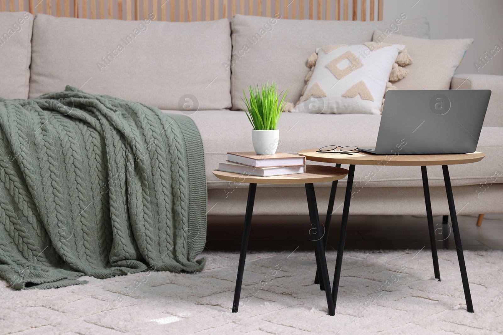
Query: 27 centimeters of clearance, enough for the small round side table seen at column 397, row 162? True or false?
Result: false
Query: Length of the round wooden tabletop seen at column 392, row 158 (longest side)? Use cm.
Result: ~47.2 centimeters
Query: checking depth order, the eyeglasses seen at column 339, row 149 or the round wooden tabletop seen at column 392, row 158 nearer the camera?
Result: the round wooden tabletop
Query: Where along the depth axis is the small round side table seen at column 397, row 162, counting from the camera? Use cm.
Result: ~174.5 centimeters
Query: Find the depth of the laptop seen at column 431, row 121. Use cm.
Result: ~178.9 centimeters
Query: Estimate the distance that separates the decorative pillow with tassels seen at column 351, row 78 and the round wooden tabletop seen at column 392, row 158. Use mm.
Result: ~1041 millimeters
